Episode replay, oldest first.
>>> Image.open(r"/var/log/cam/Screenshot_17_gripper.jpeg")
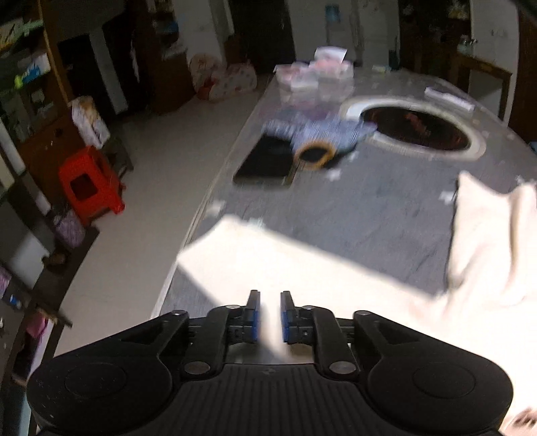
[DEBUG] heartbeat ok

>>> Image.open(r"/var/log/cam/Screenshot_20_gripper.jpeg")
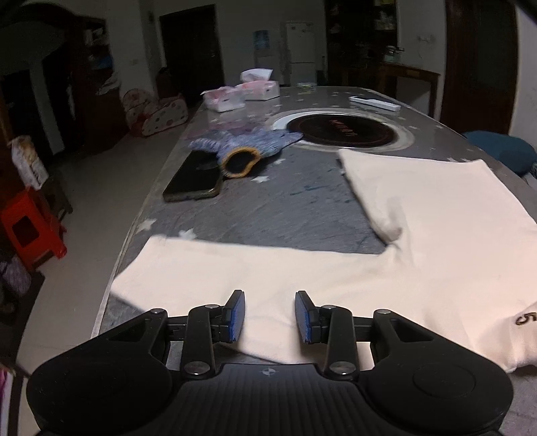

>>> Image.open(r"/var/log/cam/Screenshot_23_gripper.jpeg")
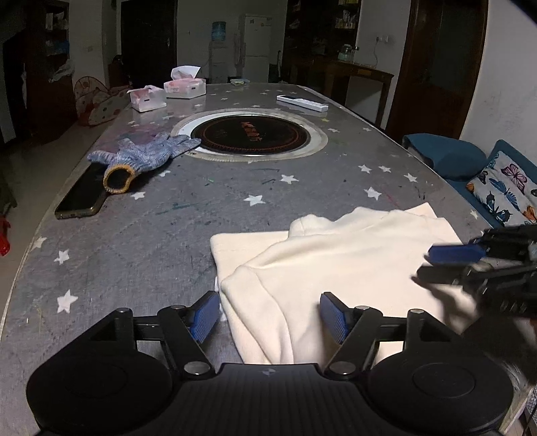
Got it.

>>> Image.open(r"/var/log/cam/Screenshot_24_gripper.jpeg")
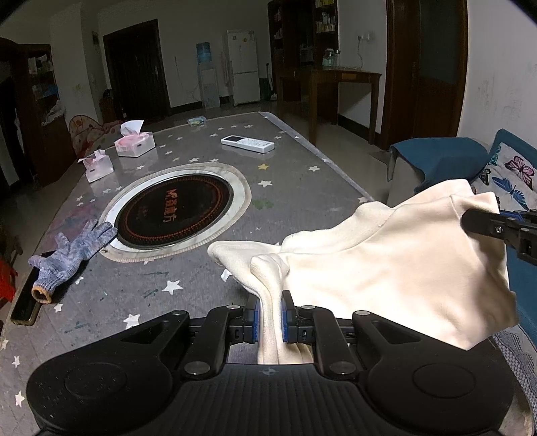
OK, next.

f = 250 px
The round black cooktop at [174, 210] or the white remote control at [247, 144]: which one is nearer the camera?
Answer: round black cooktop
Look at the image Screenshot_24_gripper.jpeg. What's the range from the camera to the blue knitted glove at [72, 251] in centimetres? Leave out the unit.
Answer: 33.4
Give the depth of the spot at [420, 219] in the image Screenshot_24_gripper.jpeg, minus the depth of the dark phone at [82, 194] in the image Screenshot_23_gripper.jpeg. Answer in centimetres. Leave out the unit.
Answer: -8.4
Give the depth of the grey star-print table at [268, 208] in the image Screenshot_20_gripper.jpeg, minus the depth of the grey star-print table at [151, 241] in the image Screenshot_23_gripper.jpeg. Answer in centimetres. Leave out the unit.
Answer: 3.6
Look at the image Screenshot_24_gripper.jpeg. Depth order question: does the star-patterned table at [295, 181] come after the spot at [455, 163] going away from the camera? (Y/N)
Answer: N
